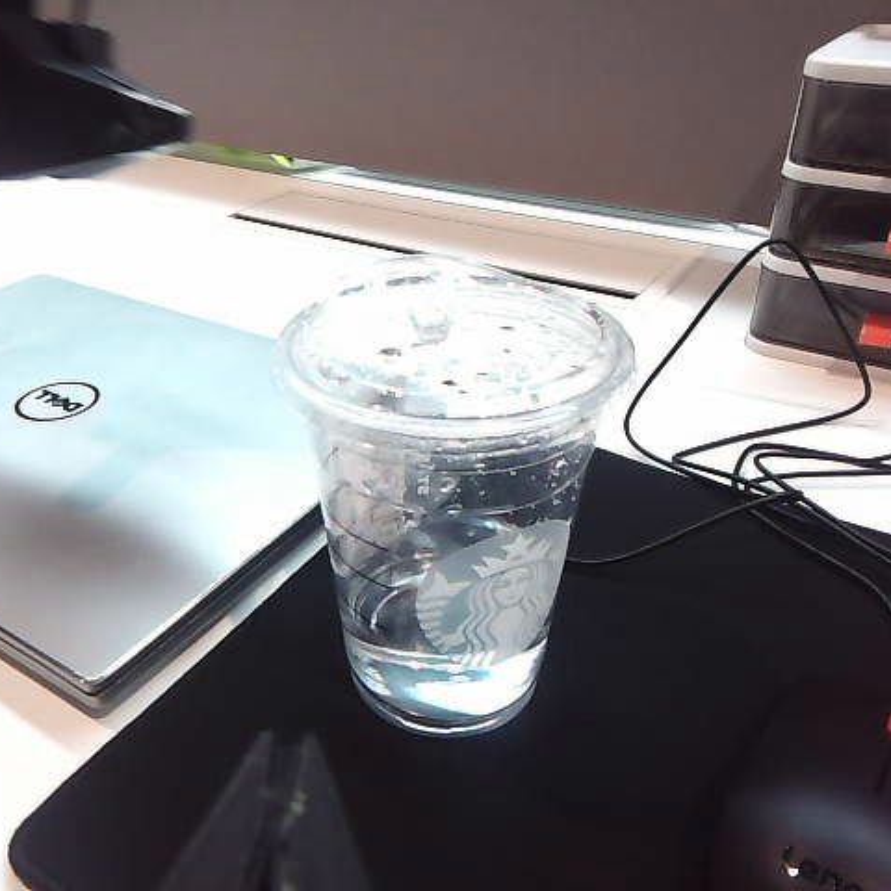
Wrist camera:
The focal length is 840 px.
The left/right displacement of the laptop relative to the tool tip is 127 mm to the left.
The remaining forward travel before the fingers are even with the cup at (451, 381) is 123 mm.
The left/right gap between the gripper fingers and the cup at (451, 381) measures 27 mm to the right.
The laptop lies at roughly 371 mm from the camera.
